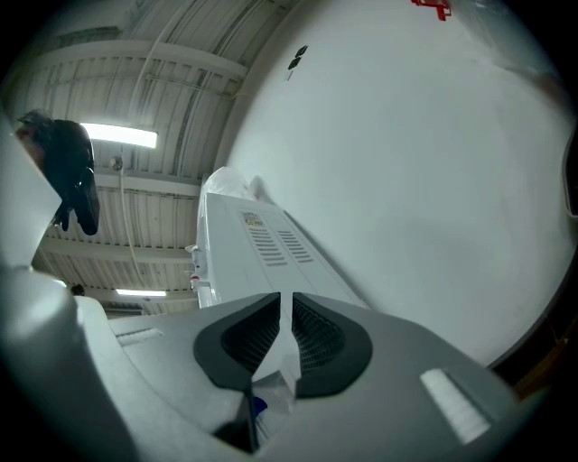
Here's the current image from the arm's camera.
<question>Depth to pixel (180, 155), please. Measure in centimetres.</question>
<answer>About 171.6 cm</answer>
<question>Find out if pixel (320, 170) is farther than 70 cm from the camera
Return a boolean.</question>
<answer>False</answer>
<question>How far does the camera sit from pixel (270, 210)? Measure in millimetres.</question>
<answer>About 457 mm</answer>
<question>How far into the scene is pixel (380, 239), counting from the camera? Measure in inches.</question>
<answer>About 10.1 in</answer>
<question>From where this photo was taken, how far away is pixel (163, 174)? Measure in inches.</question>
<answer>About 66.9 in</answer>
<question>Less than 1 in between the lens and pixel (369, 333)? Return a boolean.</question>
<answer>False</answer>
